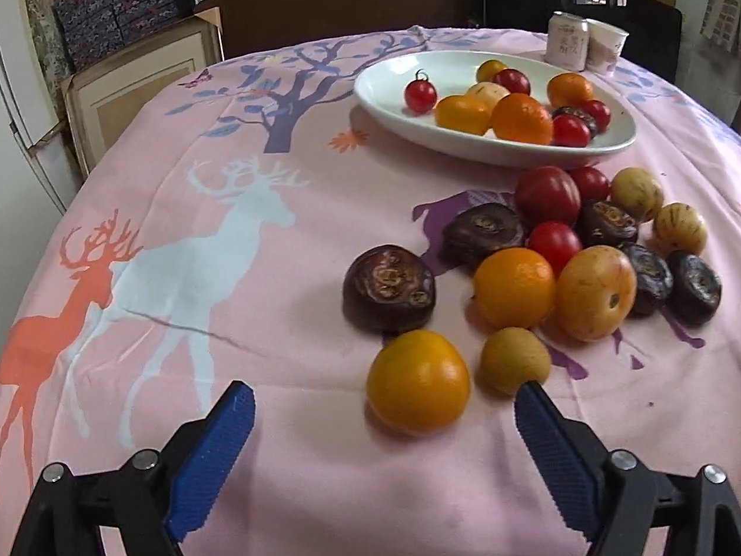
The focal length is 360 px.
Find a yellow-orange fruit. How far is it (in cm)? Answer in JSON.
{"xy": [419, 382], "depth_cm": 11.6}
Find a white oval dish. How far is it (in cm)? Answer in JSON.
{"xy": [389, 99], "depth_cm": 29.6}
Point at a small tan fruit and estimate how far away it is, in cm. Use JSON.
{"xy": [514, 360], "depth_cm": 12.9}
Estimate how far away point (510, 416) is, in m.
0.135
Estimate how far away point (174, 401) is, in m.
0.135
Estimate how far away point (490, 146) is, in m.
0.200
